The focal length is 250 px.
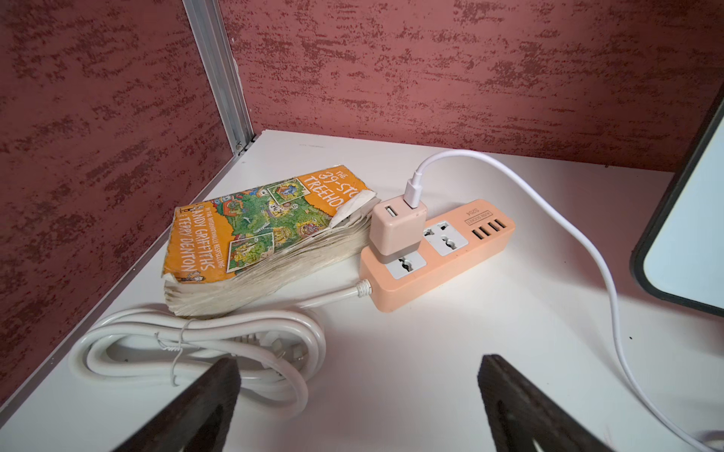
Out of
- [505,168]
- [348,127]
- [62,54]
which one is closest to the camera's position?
[505,168]

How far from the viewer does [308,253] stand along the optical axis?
0.22 m

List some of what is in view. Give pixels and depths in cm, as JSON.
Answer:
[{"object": "charger block", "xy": [397, 230], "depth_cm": 19.5}, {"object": "power strip", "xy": [451, 254], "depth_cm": 22.9}]

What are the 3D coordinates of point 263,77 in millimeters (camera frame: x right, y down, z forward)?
(-156, -224, 413)

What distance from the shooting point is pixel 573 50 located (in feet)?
1.06

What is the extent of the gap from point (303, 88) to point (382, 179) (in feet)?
0.67

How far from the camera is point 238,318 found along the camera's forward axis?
0.589 feet

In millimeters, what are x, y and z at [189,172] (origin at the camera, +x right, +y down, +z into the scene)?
(-254, -73, 380)

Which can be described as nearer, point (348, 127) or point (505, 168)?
point (505, 168)

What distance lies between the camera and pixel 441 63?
1.175 feet

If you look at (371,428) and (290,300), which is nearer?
(371,428)

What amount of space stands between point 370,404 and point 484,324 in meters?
0.11

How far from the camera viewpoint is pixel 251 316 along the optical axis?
179 millimetres

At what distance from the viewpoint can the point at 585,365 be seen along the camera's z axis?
19.7cm

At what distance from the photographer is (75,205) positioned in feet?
0.80

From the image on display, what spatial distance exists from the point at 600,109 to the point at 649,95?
0.05 meters

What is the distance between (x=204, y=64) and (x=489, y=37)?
0.41 m

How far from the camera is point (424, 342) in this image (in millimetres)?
206
